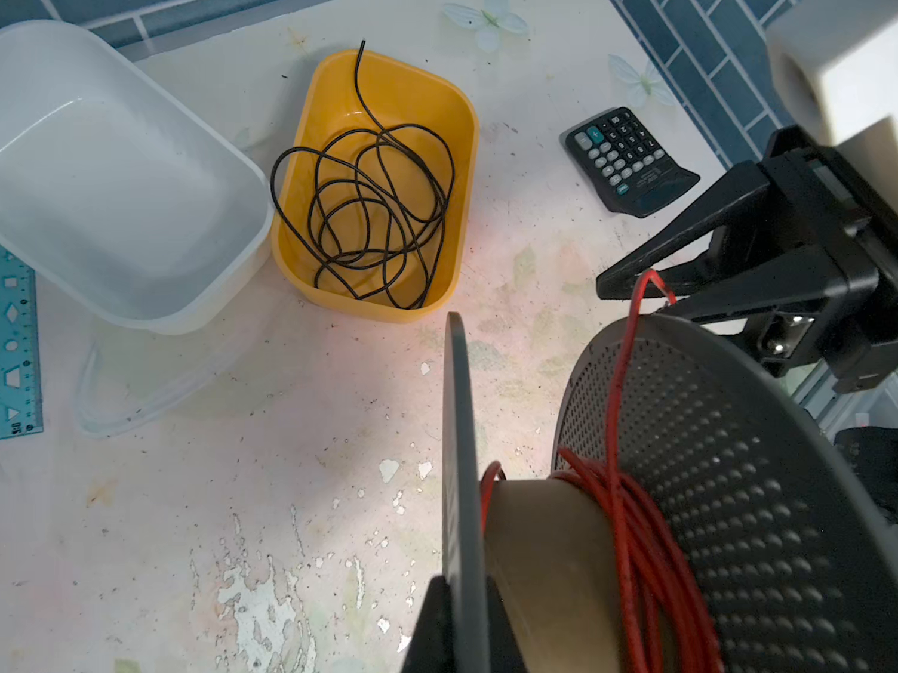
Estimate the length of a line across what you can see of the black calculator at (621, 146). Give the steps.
Real size: about 14.6 cm
Endpoints: (599, 114), (663, 207)
Size in pixels = sqrt((663 - 599)^2 + (207 - 114)^2) = 113 px
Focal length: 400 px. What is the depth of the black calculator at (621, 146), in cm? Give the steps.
Distance = focal length * real size / size in pixels = 400 * 14.6 / 113 = 51.7 cm
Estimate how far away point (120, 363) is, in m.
0.35
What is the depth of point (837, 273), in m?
0.14
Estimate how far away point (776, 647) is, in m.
0.08
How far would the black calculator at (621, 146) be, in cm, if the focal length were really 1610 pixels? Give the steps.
Distance = focal length * real size / size in pixels = 1610 * 14.6 / 113 = 208.0 cm
